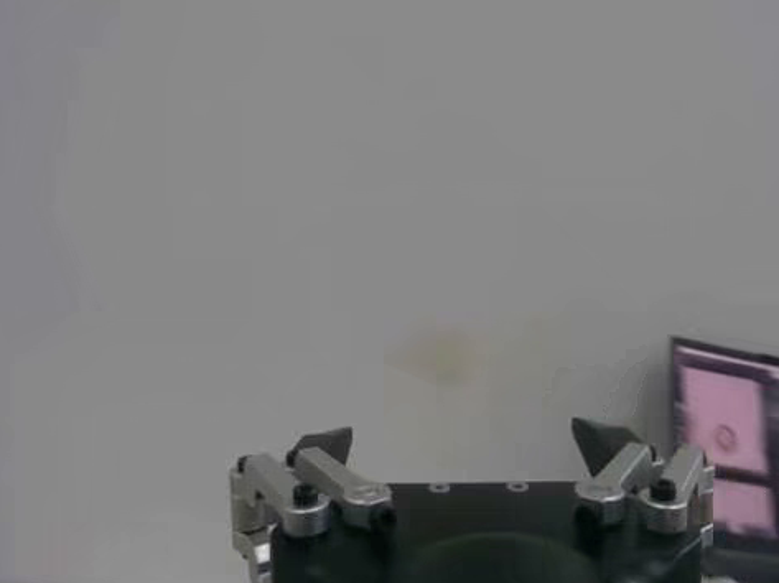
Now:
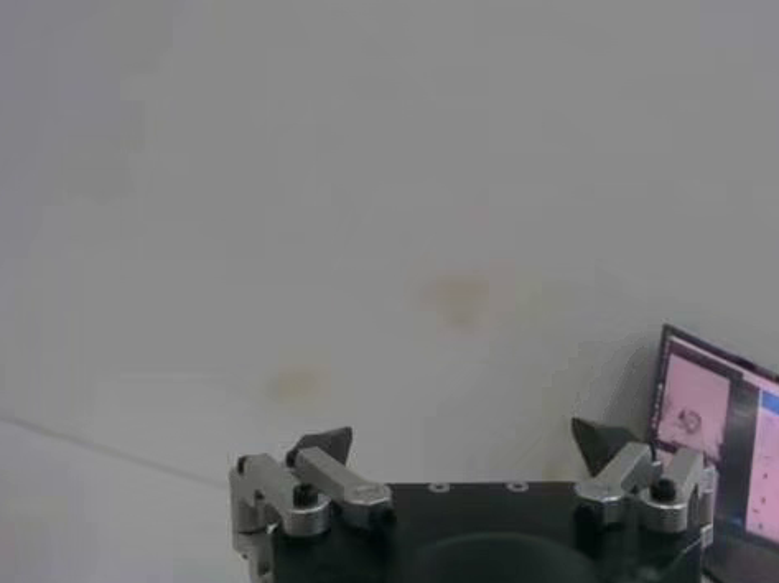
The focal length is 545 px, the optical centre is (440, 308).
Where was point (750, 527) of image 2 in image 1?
out of view
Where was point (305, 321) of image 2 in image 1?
[286, 415]
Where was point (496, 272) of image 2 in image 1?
[476, 321]
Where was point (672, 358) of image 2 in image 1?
[688, 372]
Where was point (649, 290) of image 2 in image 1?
[645, 304]
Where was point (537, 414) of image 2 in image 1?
[554, 461]
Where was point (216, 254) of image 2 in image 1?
[181, 365]
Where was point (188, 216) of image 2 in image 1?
[146, 333]
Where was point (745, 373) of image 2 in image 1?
[771, 369]
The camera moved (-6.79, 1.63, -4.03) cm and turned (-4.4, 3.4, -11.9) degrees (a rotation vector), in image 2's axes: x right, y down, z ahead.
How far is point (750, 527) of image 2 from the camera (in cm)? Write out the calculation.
Match in image 1: out of view, so can't triangulate
Depth ≈ 71.7 cm
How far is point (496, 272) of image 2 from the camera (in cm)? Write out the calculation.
Match in image 1: (476, 321)
Lens distortion: small
Corrected for the turn = (476, 321) rotated by (4.4, -3.4, 11.9) degrees = (445, 283)
Shift in x = 445 − 496 = -51 px
Pixels from centre = 445 − 440 = 5 px
Depth = (focal length × move right − pixels from centre × move ahead) / shift = (545 × (-6.79) − 5 × (-4.03)) / (-51) = (-3700.55 − (-20.15)) / (-51) = -3680.4 / (-51) = 72.2 cm
